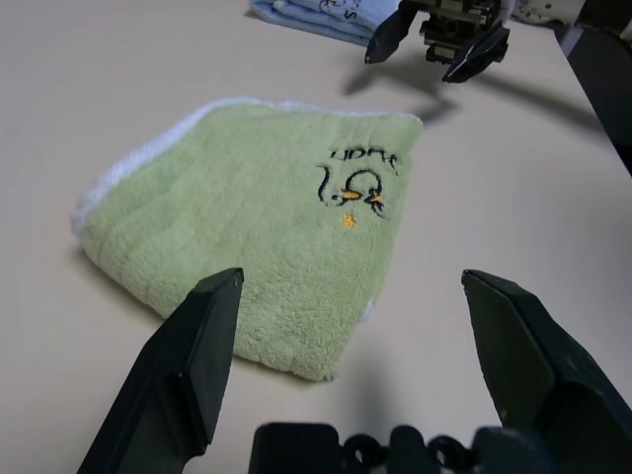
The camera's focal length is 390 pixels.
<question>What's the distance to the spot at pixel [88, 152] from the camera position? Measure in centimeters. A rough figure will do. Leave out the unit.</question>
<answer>24</answer>
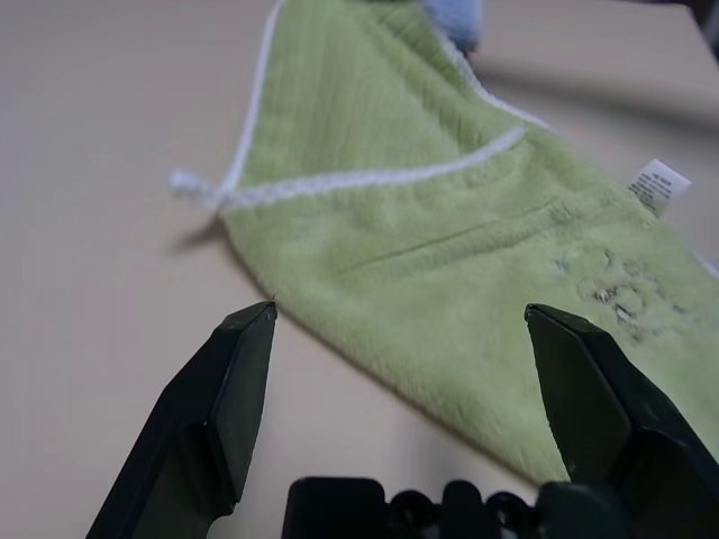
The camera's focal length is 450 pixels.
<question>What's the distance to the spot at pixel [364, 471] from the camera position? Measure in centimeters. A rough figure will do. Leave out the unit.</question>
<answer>18</answer>
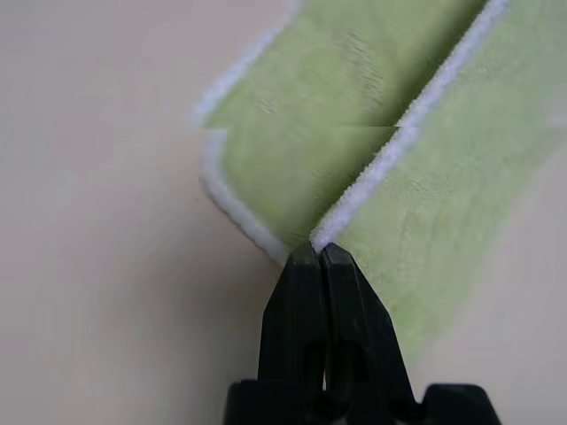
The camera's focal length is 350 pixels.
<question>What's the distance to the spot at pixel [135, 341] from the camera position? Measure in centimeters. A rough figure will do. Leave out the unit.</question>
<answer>19</answer>
